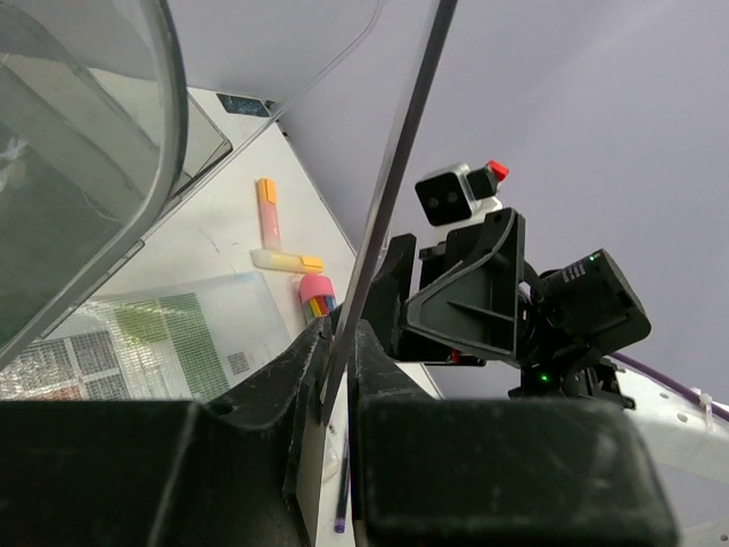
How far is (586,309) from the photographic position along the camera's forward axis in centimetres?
31.5

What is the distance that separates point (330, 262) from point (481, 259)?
0.422 metres

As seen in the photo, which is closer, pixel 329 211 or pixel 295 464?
pixel 295 464

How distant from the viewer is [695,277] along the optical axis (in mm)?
620

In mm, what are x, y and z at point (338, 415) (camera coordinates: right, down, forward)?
(-21, 164, 534)

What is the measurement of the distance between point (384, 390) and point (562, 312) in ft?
0.924

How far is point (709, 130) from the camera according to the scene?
57.2 centimetres

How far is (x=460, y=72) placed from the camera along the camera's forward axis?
0.678 metres

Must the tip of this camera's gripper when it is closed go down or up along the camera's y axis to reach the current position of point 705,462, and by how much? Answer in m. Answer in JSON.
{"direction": "down", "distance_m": 0.129}

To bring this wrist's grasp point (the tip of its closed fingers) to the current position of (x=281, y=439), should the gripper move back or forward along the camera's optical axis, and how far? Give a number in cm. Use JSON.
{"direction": "back", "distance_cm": 8.0}

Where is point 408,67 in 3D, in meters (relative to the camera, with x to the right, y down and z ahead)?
(0.083, -0.333, 0.706)

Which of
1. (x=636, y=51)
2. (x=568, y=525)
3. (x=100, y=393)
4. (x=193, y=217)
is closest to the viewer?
(x=568, y=525)

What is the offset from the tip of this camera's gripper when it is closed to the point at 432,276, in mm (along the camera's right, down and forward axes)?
(64, -18, 195)

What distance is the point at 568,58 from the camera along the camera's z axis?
618mm

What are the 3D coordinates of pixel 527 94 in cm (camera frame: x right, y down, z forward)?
(25.1, -26.9, 65.0)

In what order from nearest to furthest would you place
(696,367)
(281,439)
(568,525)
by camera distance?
(568,525), (281,439), (696,367)

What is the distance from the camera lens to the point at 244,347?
456mm

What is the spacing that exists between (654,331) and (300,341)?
0.710 meters

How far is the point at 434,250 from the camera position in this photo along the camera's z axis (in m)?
0.350

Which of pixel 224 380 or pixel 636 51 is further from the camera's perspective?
pixel 636 51

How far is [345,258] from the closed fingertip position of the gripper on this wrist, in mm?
572

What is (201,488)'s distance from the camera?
0.132 feet

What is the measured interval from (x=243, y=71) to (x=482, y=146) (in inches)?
14.84

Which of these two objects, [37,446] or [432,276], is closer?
[37,446]

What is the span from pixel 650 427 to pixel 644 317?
0.104 meters

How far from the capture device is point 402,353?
31.3cm

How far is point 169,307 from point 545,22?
0.617m
